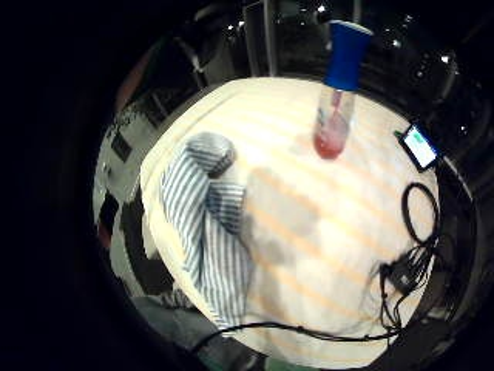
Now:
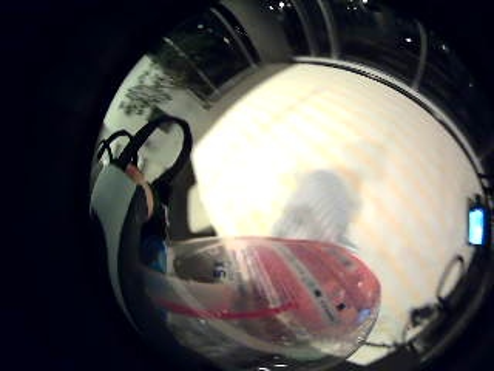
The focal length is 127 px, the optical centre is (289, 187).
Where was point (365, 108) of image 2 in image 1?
[265, 97]
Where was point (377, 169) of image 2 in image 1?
[265, 128]
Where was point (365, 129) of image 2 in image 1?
[260, 109]
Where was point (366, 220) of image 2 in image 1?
[253, 165]
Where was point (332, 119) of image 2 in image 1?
[236, 110]
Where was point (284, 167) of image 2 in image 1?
hidden
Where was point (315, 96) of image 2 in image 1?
[230, 100]
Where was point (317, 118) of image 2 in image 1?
[225, 113]
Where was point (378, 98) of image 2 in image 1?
[282, 89]
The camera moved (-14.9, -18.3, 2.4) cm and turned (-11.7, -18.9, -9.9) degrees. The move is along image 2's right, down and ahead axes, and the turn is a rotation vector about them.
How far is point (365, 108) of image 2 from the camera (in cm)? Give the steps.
Same point in image 1: (265, 97)
Lens distortion: too large to triangulate
Estimated depth ≈ 32.0 cm
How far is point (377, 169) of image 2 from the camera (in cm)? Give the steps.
Same point in image 1: (265, 128)
Lens distortion: too large to triangulate
Estimated depth ≈ 26.4 cm
